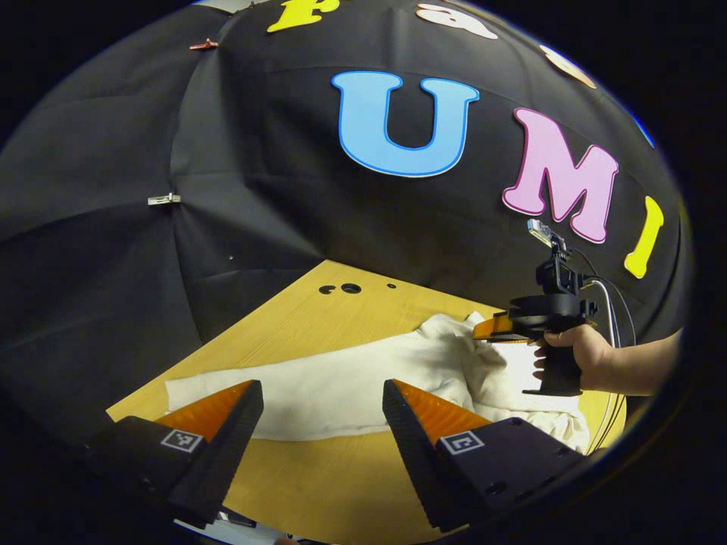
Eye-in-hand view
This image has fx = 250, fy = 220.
<question>The spot at pixel (x=417, y=317) or the spot at pixel (x=281, y=322): which one is farther away from the camera?
[A] the spot at pixel (x=417, y=317) [B] the spot at pixel (x=281, y=322)</question>
<answer>[A]</answer>
<question>Camera-to-spot at pixel (x=175, y=360) range?
[A] 97.0 centimetres [B] 57.5 centimetres [C] 163.5 centimetres [D] 275.7 centimetres</question>
<answer>[B]</answer>
<question>Is the gap between the camera and the spot at pixel (x=486, y=311) smaller than 48 centimetres?
[A] No [B] Yes</question>
<answer>[A]</answer>
